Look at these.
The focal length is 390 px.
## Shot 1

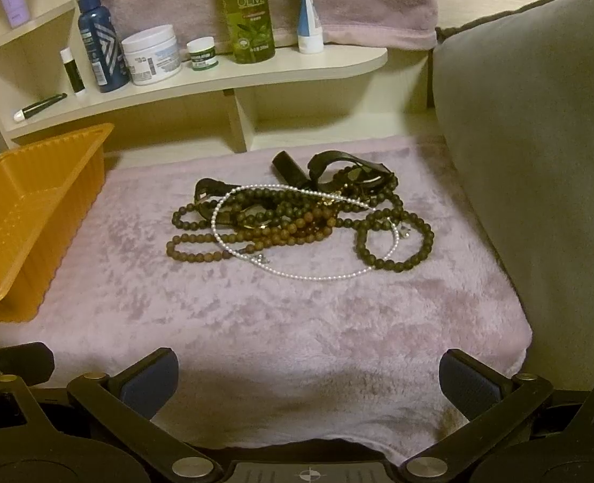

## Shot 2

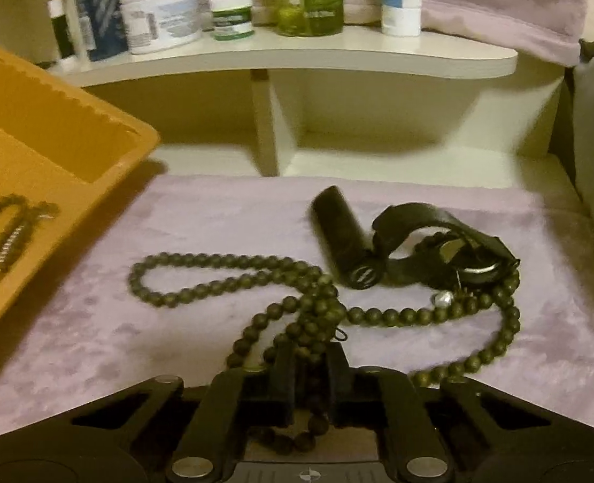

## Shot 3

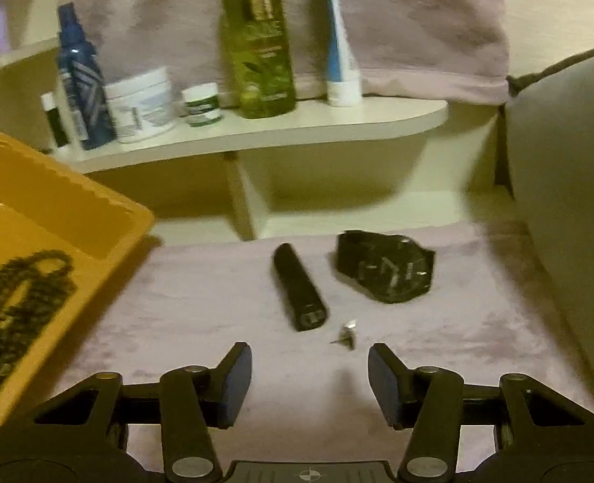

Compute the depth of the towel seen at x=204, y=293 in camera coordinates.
Around 285 millimeters.
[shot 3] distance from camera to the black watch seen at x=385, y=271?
Around 245 millimeters.
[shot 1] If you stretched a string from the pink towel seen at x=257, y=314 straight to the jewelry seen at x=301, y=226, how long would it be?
Around 81 millimeters.
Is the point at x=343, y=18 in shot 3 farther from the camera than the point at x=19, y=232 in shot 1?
No.
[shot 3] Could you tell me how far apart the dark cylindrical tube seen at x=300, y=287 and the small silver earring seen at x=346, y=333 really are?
Around 42 millimeters.
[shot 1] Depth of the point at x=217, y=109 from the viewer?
Around 502 millimeters.
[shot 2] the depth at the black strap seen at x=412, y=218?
Around 180 millimeters.
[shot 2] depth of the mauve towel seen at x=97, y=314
Around 197 millimeters.
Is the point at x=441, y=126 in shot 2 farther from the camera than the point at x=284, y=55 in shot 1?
No.
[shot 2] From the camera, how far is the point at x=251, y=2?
Around 276 millimeters.
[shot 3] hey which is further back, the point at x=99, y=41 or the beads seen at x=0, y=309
The point at x=99, y=41.
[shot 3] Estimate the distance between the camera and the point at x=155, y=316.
Around 271 millimeters.
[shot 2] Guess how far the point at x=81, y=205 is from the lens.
Around 213 millimeters.
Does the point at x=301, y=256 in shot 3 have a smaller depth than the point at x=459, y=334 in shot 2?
No.
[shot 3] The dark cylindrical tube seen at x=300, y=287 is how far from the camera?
Around 253 millimeters.
